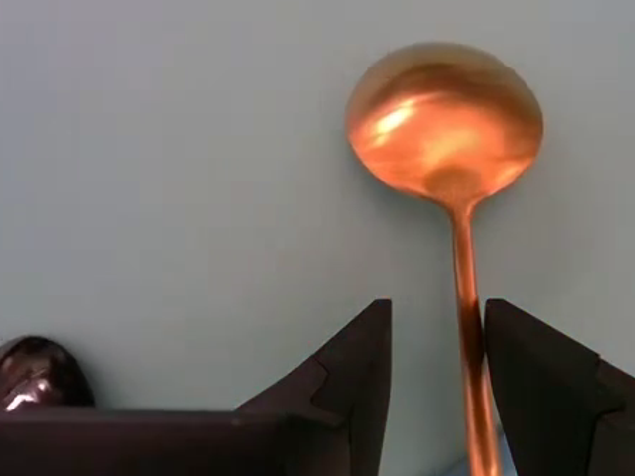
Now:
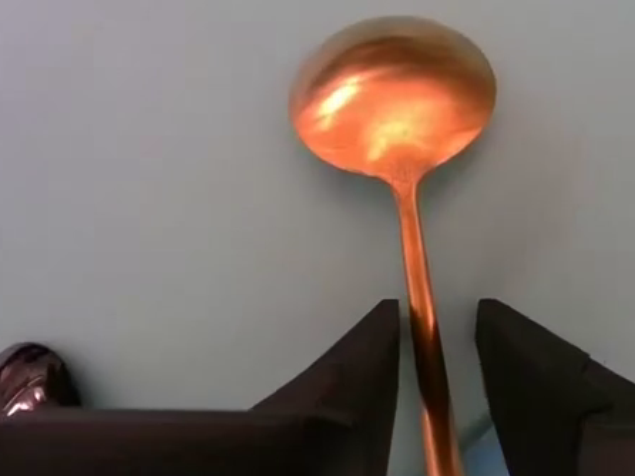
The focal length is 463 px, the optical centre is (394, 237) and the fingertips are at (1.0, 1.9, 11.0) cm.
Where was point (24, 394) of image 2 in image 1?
[28, 385]
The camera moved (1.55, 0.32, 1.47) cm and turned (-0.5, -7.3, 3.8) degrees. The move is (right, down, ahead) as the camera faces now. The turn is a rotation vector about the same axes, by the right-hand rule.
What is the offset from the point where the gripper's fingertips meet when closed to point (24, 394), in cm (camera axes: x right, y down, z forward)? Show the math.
In image 1: (28, 385)
Lens distortion: small
With the camera's turn undone = (28, 385) rotated by (0.5, 7.3, -3.8) degrees = (125, 388)
Disparity in x = 125 - 24 = 101 px
Pixels from centre = 125 - 394 = -269 px
Depth = (focal length * move right - pixels from centre * move ahead) / disparity = (463 * 1.55 - (-269) * 1.47) / 101 = (717.65 - (-395.43)) / 101 = 1113.08 / 101 = 11.0 cm
Right of the camera = (x - centre x) * depth / focal length = (24 - 394) * 11.0 / 463 = -8.8 cm
Down from the camera = (y - centre y) * depth / focal length = (394 - 237) * 11.0 / 463 = 3.7 cm
Offset = (right, down, depth) - fingertips = (-8.8, 3.7, 11.0) - (1.0, 1.9, 11.0) = (-9.8, 1.8, 0.0) cm
Between the fingers? no
